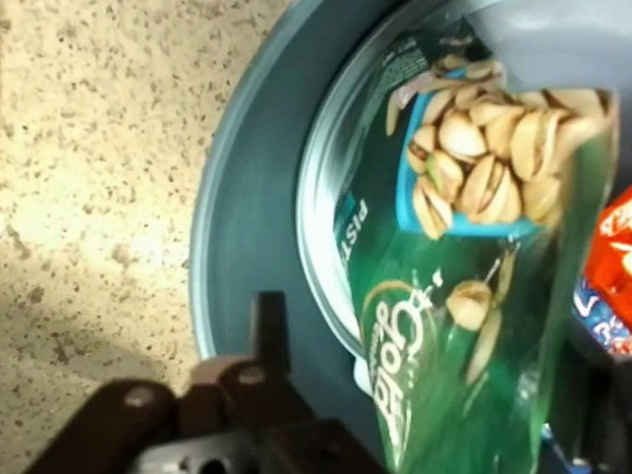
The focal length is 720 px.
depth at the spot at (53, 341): 409 millimeters
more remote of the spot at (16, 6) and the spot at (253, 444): The spot at (16, 6)
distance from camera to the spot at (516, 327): 162 millimeters
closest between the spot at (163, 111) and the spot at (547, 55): The spot at (547, 55)
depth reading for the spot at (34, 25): 344 millimeters
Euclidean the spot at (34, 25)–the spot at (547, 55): 236 millimeters
